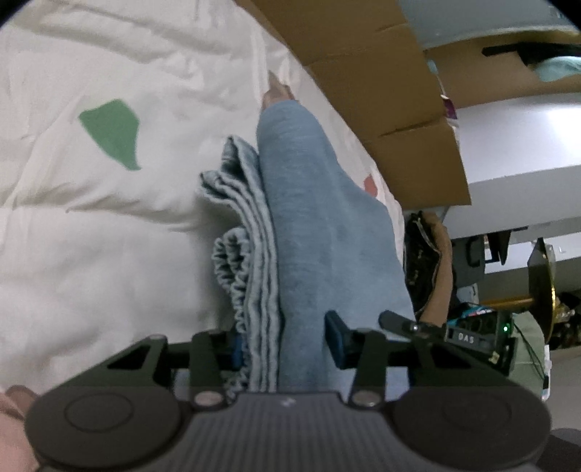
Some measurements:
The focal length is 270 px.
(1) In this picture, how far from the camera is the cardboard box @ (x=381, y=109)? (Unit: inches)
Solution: Its depth is about 18 in.
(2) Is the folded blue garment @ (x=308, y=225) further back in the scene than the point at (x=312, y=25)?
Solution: no
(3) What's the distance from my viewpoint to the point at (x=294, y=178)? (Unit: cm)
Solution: 14 cm from the camera.
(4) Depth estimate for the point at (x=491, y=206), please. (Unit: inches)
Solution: The point at (x=491, y=206) sits about 23 in away.
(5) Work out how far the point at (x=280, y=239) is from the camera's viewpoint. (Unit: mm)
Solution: It's roughly 132 mm from the lens.
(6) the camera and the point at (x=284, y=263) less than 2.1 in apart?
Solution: no
